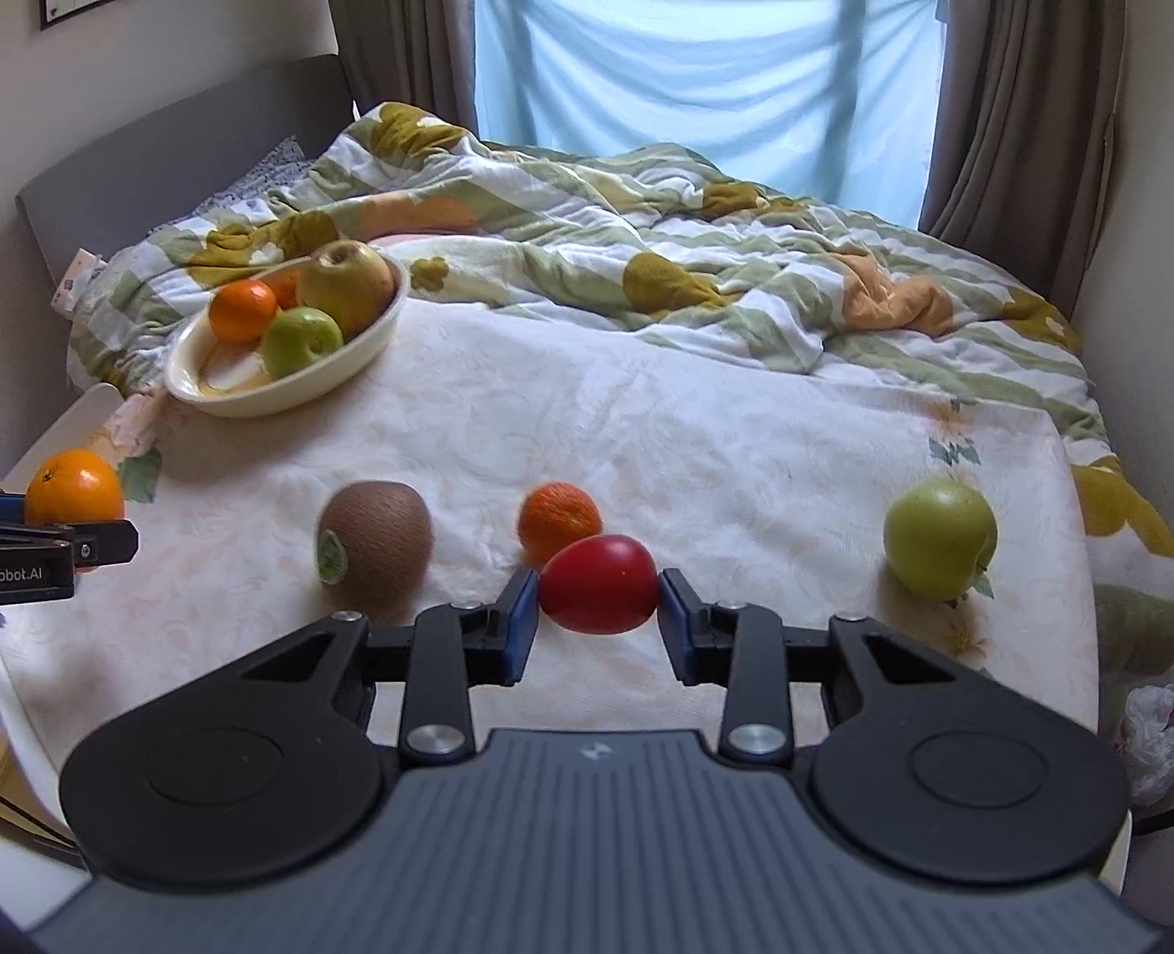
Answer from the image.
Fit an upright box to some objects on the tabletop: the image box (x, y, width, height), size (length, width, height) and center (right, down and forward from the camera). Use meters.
1. brown kiwi: [316, 481, 117, 139]; [0.050, 0.044, 0.039]; [-0.085, 0.035, 0.214] m

